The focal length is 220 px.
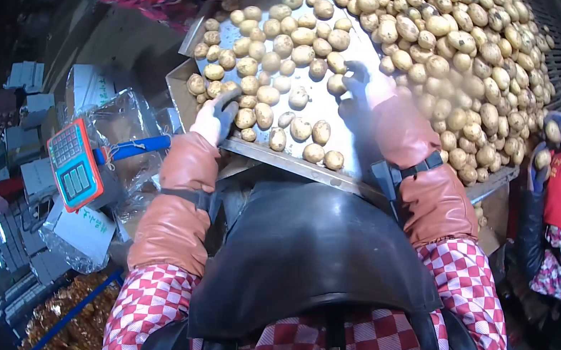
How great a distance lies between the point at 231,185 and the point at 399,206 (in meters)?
1.09

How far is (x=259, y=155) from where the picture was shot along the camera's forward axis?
49.9 centimetres

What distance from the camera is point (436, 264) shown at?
212 millimetres

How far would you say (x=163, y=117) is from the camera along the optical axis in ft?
3.64

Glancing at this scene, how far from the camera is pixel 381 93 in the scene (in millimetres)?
323

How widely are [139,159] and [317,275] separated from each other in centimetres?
117.5

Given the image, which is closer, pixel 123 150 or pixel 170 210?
pixel 170 210

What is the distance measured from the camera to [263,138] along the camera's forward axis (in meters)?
0.54

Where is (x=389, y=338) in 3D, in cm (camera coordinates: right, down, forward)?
(7.3, 10.9, 10.3)

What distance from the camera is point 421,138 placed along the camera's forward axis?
0.29 m

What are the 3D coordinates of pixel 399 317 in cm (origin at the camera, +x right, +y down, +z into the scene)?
(8.5, 10.0, 11.4)

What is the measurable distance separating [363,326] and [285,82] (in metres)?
0.48

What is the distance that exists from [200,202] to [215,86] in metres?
0.29

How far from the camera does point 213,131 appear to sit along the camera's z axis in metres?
0.41

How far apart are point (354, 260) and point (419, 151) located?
21.8cm

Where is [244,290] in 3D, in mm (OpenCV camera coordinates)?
(-31, 100, 169)

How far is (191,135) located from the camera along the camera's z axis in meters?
0.37

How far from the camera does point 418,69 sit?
0.37 m

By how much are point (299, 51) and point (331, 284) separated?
469mm
